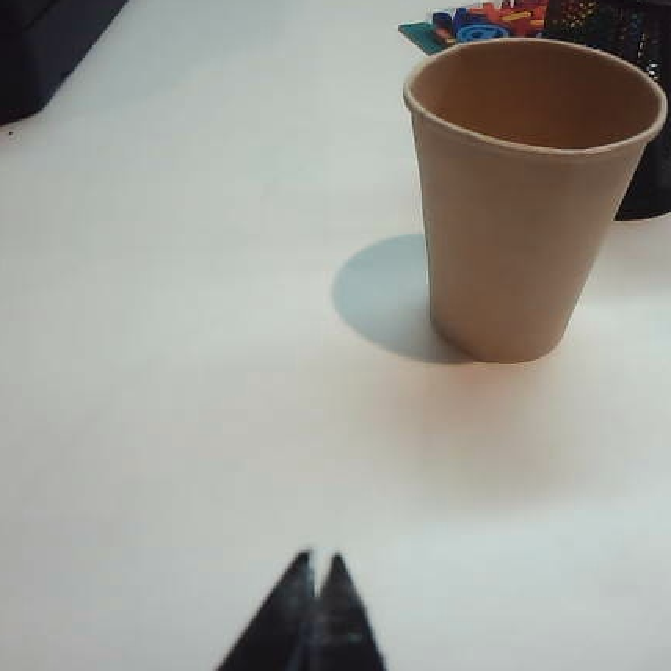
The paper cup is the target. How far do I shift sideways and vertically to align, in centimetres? right 4.9 cm and up 0.9 cm
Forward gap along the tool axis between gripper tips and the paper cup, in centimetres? around 12.3 cm
